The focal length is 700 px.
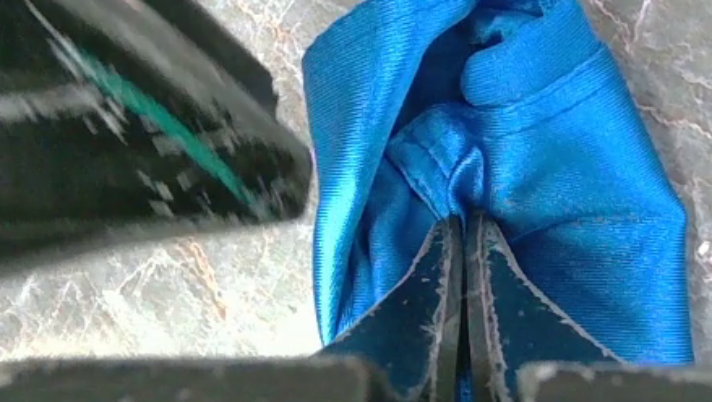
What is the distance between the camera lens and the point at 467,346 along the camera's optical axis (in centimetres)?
8.6

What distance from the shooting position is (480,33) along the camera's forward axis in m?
0.133

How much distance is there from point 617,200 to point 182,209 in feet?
0.260

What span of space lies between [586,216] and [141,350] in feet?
0.430

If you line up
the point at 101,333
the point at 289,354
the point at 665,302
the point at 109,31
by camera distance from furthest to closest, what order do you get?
the point at 101,333 > the point at 289,354 > the point at 665,302 > the point at 109,31

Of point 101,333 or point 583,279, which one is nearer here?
point 583,279

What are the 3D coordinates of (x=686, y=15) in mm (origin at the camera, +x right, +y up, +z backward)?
(70, 39, -137)

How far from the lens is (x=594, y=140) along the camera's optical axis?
0.427 ft

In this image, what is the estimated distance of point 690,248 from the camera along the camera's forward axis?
0.134m

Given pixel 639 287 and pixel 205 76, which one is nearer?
pixel 205 76

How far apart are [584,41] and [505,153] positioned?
0.027 metres

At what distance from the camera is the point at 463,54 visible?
0.136 m

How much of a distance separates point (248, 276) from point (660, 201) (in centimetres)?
10.7

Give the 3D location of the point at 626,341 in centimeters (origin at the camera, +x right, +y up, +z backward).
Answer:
(5.2, -2.7, -12.9)

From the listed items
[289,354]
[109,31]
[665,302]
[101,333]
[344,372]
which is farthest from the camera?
[101,333]

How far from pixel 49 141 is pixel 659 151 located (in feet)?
0.361

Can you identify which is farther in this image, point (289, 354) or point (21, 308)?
point (21, 308)

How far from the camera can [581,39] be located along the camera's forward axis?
128 mm

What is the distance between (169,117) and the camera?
0.097m

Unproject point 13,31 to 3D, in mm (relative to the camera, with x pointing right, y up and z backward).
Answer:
(-37, 19, -83)

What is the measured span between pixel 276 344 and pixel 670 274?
0.326ft

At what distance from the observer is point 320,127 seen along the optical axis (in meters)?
0.143

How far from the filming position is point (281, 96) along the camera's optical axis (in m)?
0.190
